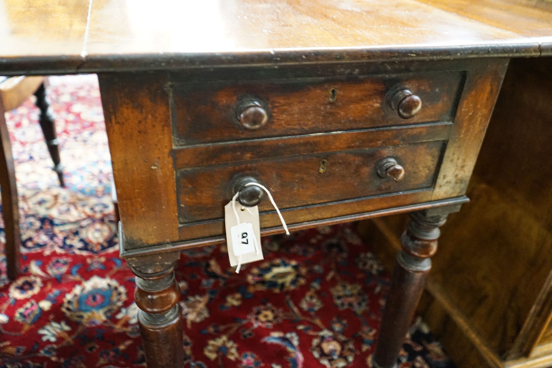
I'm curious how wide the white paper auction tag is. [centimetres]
Roughly 4.4 cm
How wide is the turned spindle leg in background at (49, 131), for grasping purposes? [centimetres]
Roughly 3.5 cm
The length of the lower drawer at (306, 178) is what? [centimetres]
Roughly 34.1 cm
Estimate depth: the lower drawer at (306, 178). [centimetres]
Roughly 76.2 cm
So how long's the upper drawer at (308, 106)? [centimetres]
Roughly 34.1 cm
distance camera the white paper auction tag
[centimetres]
Roughly 76.2 cm
